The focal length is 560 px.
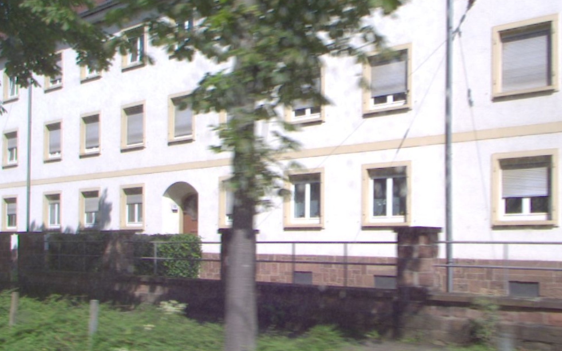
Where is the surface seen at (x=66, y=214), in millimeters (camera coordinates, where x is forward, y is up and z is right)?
(24434, -1639, -9193)

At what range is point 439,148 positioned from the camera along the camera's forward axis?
1436 cm

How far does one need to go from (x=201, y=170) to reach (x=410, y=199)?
25.9 feet

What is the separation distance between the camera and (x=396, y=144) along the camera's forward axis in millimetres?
15073

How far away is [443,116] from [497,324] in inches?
318

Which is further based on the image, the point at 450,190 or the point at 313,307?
the point at 450,190

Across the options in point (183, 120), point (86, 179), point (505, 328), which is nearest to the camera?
point (505, 328)

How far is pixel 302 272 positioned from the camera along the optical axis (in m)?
16.6

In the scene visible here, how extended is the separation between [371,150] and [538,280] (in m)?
5.44

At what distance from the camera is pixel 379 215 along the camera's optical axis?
15.4 metres

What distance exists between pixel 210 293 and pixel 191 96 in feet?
18.6

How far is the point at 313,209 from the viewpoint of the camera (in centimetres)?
1717

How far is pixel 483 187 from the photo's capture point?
13536 mm

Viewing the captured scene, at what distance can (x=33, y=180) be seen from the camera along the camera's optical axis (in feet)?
86.0

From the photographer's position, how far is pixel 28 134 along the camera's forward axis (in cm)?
2673

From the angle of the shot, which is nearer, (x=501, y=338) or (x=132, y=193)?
(x=501, y=338)

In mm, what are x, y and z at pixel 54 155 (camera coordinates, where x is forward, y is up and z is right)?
(25586, 792, -10053)

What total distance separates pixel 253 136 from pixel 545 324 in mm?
4681

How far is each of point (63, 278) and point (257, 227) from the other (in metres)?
10.0

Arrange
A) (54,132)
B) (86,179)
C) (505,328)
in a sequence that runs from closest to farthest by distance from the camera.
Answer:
1. (505,328)
2. (86,179)
3. (54,132)

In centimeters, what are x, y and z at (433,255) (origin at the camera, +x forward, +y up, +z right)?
(808, -113, 224)

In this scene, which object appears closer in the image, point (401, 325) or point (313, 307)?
point (401, 325)

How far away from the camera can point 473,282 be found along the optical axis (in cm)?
1339
